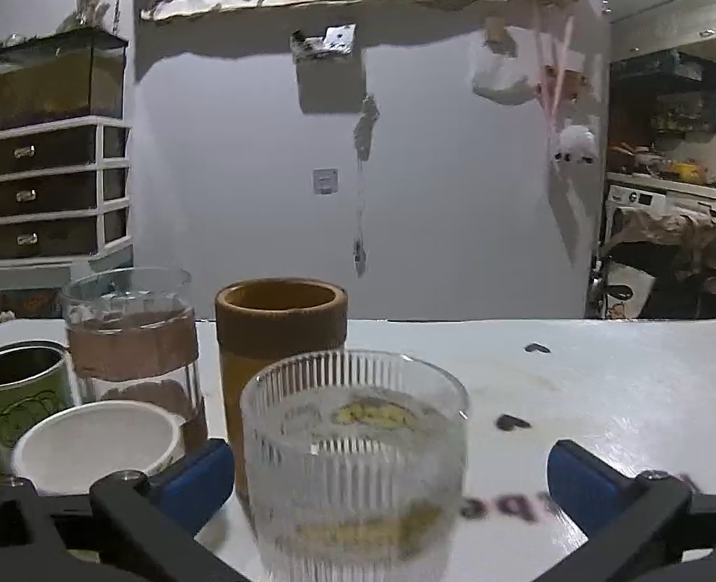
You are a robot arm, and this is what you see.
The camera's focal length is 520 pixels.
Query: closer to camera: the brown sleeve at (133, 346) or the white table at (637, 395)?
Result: Pretty sure it's the brown sleeve.
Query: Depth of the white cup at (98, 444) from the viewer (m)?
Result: About 0.169 meters from the camera.
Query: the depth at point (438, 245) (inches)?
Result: Approximately 48.1 inches.
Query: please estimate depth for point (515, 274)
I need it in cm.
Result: Somewhere near 123.9 centimeters.
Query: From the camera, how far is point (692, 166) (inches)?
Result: Close to 99.6 inches.
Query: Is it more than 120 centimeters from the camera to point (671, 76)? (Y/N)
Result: Y
